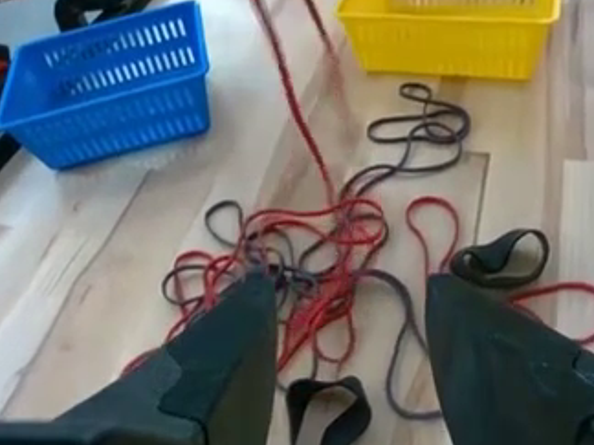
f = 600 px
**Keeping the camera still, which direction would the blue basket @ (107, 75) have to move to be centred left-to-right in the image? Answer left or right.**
right

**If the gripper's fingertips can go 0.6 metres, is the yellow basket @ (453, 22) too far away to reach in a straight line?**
no

